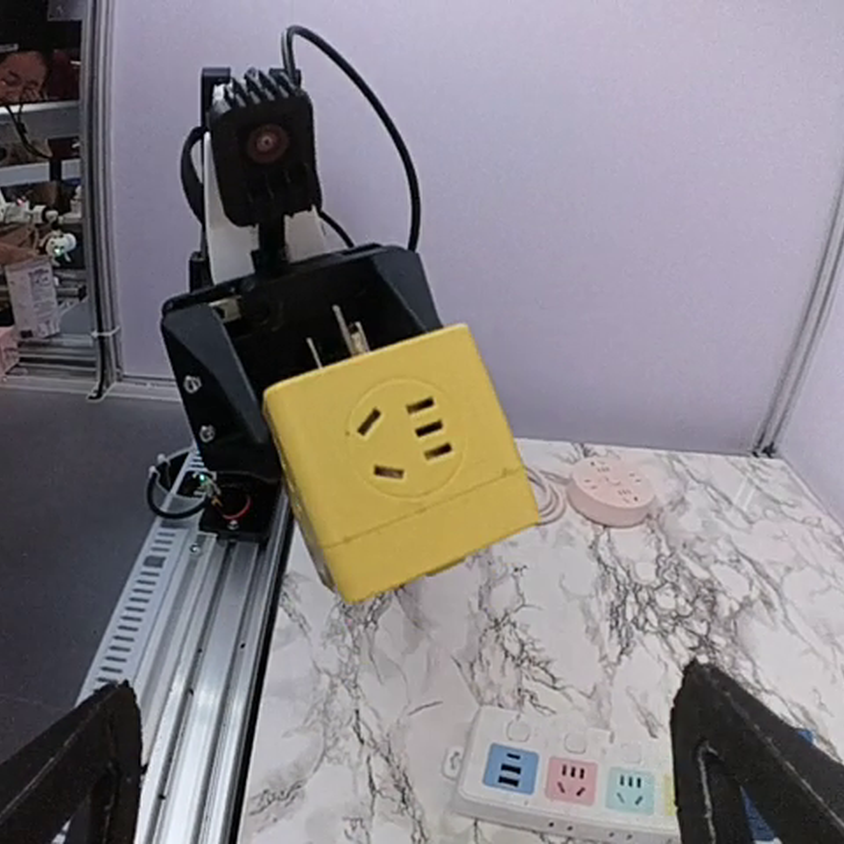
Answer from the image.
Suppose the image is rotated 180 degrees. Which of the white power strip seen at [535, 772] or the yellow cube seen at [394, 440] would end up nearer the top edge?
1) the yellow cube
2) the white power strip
2
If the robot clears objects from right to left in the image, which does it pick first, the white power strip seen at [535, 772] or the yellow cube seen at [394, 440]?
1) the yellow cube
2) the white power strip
2
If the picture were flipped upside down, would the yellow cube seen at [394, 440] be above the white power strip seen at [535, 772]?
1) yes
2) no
2
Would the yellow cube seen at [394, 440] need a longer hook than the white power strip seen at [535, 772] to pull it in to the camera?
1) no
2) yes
1
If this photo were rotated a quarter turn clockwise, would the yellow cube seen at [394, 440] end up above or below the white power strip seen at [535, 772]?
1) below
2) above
2
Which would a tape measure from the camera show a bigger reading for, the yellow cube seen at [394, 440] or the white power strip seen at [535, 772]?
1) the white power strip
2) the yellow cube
1
